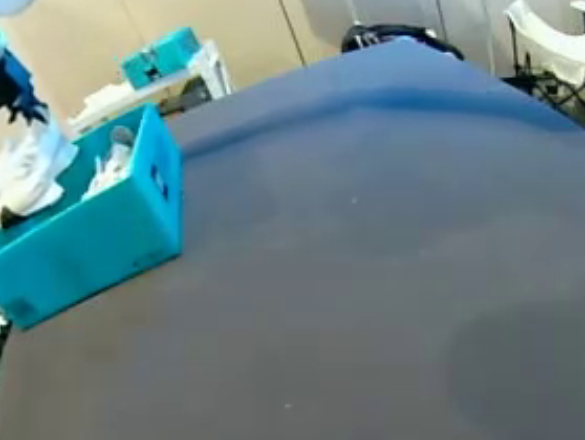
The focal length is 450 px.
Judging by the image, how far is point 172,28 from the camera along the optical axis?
91.74 inches

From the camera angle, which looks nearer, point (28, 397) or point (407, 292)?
point (407, 292)

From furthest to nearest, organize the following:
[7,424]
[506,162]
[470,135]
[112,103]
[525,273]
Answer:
[112,103], [470,135], [506,162], [7,424], [525,273]

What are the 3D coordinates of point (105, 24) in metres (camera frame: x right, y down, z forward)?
(-1.044, -1.221, 2.282)

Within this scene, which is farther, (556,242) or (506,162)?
(506,162)

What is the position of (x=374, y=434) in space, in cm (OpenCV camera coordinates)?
(6.6, 16.6, 31.6)

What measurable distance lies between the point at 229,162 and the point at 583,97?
2322 millimetres

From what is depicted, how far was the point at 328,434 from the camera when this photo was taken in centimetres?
32.8

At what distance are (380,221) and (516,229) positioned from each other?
0.162m

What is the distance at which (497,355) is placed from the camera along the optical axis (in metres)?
0.339

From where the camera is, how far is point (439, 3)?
2129 mm

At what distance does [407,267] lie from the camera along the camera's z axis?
0.456m

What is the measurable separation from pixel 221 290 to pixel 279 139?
37.7 cm

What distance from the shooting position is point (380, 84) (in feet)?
2.949

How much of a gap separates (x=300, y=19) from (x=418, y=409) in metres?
2.366

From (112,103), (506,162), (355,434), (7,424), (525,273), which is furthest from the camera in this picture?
(112,103)

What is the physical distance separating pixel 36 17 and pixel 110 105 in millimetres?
971

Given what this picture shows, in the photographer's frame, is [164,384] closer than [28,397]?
Yes

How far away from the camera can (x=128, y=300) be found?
1.840ft

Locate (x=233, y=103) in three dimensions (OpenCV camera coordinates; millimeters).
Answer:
(-139, -292, 1068)

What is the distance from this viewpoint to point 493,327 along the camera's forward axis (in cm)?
36.3

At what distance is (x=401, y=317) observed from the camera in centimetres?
40.4

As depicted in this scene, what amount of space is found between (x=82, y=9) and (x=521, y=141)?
8.255 feet
